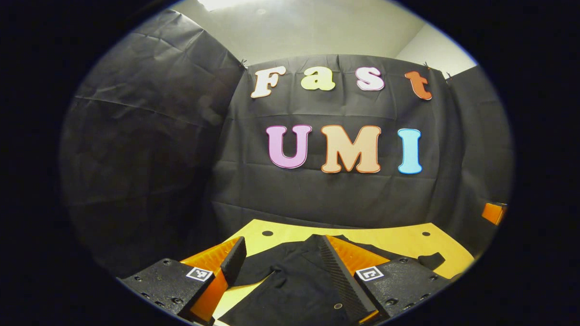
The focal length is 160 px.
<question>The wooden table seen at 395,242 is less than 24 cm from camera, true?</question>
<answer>No</answer>
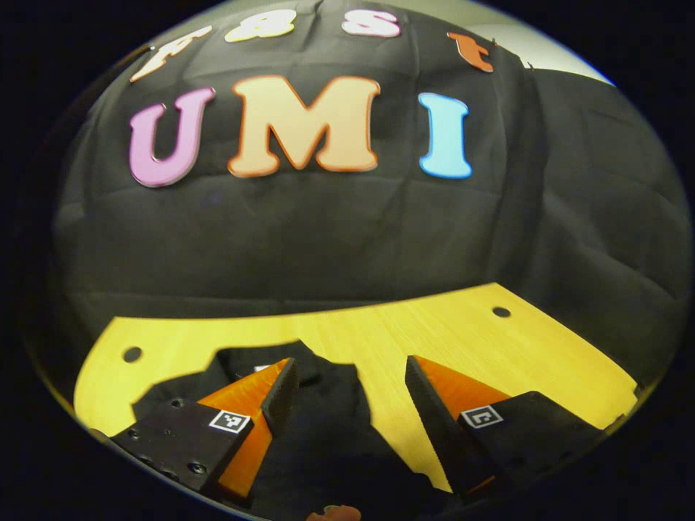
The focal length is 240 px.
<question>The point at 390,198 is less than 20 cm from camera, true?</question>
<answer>No</answer>
